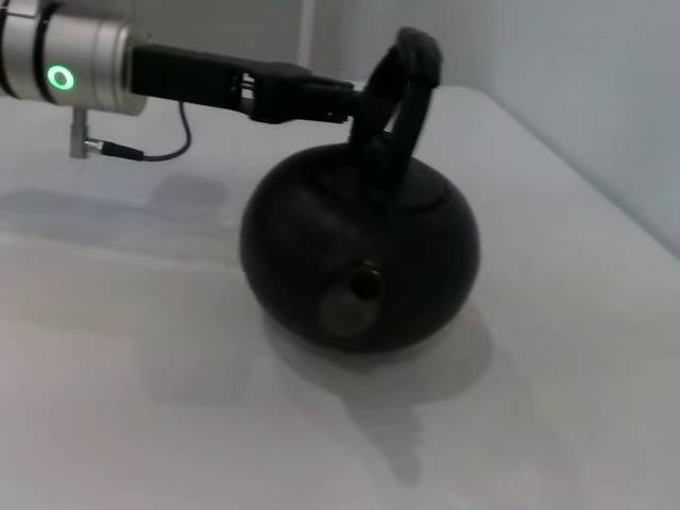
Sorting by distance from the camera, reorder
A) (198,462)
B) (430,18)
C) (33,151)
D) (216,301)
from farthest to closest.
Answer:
1. (430,18)
2. (33,151)
3. (216,301)
4. (198,462)

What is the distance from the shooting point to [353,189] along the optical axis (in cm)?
32.3

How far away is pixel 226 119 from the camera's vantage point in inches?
24.19

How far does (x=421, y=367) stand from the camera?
1.188ft

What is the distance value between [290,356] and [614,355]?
0.643 feet

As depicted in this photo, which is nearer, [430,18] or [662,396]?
[662,396]

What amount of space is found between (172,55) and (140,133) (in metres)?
0.22

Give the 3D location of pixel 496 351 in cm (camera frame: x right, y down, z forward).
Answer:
(8.8, 5.6, 38.1)

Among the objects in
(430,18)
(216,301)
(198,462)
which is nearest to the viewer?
(198,462)

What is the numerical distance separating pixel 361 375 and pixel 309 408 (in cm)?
3.8

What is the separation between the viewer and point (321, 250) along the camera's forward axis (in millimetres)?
317

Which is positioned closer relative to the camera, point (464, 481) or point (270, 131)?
point (464, 481)

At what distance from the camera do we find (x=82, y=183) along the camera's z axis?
1.584 feet

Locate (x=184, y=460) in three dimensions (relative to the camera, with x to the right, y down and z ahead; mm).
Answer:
(-73, 92, 292)

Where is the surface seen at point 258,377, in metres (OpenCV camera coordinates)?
(-0.047, 0.064, 0.340)

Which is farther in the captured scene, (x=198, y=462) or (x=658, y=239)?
(x=658, y=239)

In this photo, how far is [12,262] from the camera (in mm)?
394

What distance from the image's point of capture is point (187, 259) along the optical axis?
1.374ft

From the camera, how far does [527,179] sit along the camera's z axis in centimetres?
58.7

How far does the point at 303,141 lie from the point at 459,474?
36.8 cm

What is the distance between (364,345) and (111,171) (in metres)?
0.28

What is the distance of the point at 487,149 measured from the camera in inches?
24.92

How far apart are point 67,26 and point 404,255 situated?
0.721ft
